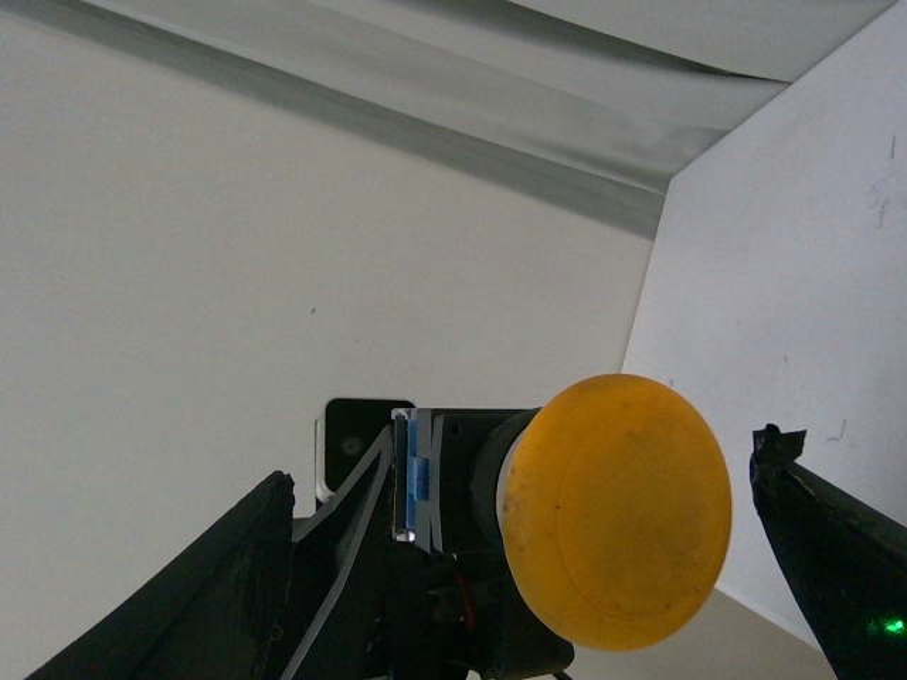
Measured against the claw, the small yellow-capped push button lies right.
